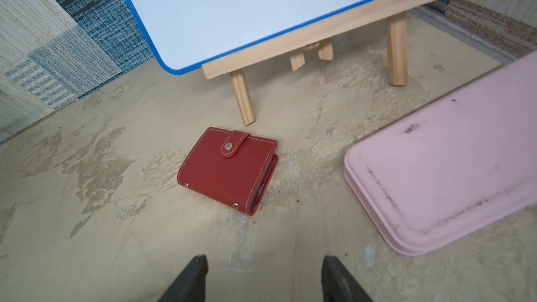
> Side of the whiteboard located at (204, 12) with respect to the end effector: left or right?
Left.
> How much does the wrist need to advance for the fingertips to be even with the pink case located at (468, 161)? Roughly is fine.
7 centimeters.
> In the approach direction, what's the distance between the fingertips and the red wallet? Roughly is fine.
14 centimeters.
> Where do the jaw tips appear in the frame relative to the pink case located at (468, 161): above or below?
In the frame, the jaw tips are below the pink case located at (468, 161).
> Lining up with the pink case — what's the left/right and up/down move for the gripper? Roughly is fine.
15 centimeters right, 1 centimeter up.
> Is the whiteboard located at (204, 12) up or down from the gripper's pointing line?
You'd move up.
